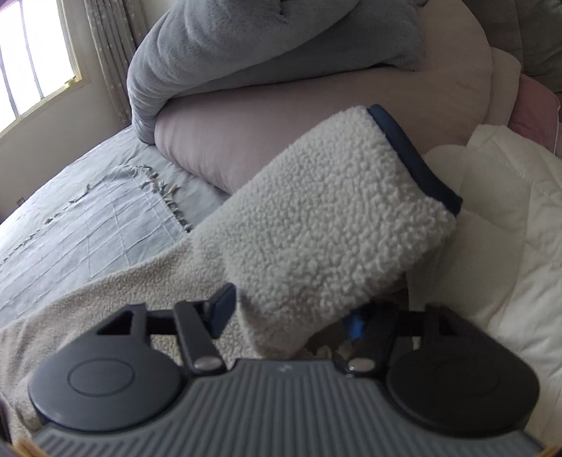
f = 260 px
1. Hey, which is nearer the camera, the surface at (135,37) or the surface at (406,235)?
The surface at (406,235)
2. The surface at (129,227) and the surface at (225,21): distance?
~13.0 in
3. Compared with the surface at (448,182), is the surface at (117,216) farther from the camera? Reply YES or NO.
YES
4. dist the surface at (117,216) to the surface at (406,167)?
~17.9 in
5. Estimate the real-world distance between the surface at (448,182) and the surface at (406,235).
~2.2 in
